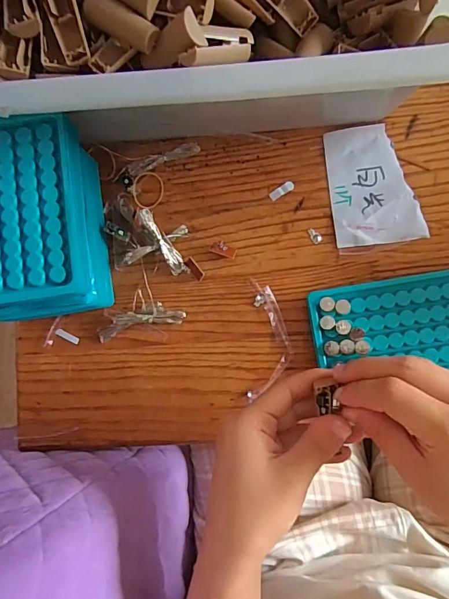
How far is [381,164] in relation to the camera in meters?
0.338

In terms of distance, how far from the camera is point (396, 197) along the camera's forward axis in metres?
0.333

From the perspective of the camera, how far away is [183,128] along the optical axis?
13.16 inches

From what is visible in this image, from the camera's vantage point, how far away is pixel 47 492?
267mm

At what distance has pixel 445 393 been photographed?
0.207 metres

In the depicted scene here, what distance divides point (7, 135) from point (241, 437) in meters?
0.261

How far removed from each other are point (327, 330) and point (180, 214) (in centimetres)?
15.8

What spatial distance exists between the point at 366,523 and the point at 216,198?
0.978ft

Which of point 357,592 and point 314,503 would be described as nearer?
point 357,592

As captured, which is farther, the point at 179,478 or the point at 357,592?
the point at 179,478

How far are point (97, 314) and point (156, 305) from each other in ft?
0.174

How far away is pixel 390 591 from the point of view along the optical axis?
302 millimetres

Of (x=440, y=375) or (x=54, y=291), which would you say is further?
(x=54, y=291)

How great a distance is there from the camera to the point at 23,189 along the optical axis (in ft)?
0.949

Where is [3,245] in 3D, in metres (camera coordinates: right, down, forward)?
(-0.154, -0.037, 0.287)

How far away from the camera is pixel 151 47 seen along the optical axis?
24.3 cm

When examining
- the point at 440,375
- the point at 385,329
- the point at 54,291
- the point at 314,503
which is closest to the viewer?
the point at 440,375

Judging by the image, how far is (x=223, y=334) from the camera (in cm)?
34.6

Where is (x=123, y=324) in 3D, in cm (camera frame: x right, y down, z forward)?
(-8.5, 2.1, 34.9)

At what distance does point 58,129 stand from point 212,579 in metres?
0.302

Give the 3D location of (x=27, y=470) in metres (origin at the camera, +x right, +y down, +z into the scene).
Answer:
(-0.147, 0.127, 0.308)

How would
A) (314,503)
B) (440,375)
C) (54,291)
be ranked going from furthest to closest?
1. (314,503)
2. (54,291)
3. (440,375)

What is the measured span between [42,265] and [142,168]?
0.126m
